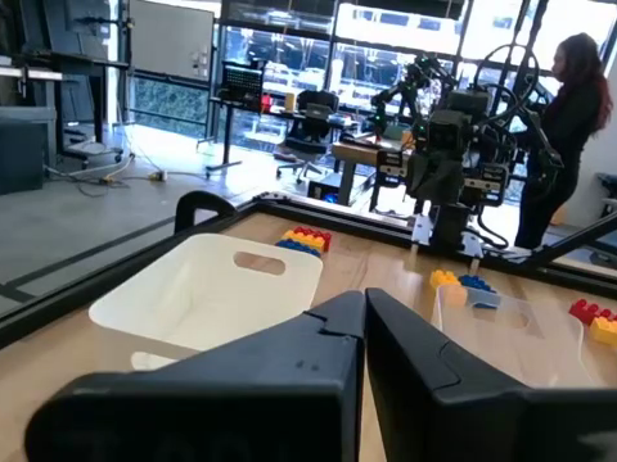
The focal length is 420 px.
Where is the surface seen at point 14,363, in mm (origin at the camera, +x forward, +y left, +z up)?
(349, 242, -110)

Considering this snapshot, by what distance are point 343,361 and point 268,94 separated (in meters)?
4.36

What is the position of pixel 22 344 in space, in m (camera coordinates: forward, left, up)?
(0.373, 0.252, -0.100)

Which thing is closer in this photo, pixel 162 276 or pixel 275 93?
pixel 162 276

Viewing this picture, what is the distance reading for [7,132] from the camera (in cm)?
287.1

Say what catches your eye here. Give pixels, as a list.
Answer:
- person [571,117]

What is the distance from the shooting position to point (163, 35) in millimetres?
4514

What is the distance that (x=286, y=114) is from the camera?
13.330 feet

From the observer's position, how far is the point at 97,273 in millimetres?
480

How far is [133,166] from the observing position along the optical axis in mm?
4056

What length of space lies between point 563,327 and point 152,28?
16.438 feet

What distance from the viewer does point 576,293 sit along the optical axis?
682 mm

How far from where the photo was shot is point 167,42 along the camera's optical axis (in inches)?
178.08

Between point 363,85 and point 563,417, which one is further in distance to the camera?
point 363,85

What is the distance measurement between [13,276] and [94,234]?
2.052ft

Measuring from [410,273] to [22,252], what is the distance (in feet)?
7.73

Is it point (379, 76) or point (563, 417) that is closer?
point (563, 417)

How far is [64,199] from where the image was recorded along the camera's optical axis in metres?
3.12
